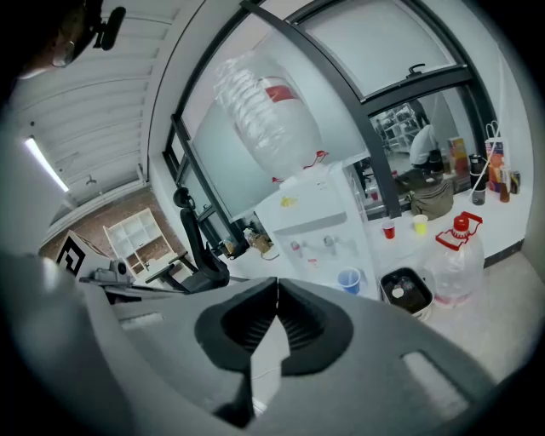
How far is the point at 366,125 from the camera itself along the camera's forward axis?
1.758 ft

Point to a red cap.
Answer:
(461,223)

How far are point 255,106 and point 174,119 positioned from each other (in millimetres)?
2070

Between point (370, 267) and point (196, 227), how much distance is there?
1.083m

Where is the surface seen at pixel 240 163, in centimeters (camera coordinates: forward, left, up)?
(119.1, 33.8, 51.9)

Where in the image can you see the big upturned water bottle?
[267,118]

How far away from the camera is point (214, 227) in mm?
2316

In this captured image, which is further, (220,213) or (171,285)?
(220,213)

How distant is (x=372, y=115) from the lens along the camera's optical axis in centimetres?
51.5

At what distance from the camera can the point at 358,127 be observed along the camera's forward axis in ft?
1.855

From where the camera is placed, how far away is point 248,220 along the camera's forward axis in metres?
1.738

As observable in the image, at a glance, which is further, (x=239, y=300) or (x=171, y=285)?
(x=171, y=285)

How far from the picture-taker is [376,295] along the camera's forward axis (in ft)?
1.085

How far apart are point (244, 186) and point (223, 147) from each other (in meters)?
0.482

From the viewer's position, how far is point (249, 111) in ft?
1.040

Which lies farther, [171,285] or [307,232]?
[171,285]

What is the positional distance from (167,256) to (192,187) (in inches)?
75.98

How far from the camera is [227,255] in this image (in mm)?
1562

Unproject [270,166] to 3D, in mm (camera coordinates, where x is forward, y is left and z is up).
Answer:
(396, 15, 158)
